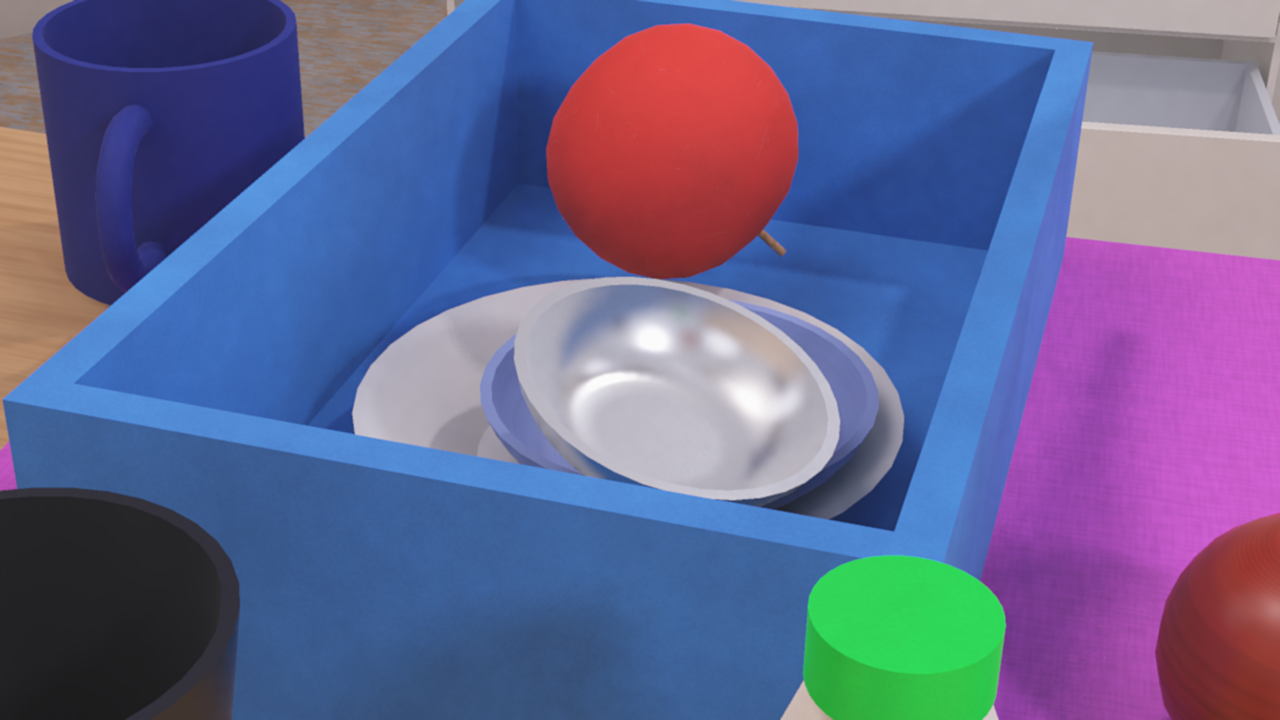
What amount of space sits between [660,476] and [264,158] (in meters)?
0.204

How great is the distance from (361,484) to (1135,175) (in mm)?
1183

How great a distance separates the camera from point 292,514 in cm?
40.7

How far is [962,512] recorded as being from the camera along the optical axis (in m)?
0.397

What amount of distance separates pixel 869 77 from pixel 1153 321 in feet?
0.391

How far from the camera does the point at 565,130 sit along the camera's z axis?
1.849ft

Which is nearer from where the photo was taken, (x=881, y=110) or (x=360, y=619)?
(x=360, y=619)

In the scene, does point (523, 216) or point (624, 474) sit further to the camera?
point (523, 216)

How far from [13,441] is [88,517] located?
0.215ft

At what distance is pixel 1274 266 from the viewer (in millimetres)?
651

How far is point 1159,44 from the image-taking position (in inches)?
74.53

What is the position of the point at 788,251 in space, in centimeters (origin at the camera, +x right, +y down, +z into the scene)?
(4.9, -3.6, 64.7)

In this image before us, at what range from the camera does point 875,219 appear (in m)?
0.657

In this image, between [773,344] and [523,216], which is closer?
[773,344]

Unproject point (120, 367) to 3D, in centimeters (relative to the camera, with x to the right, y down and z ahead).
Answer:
(-11.7, 0.2, 44.0)

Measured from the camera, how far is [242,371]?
19.72 inches

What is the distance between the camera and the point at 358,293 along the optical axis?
0.566 m
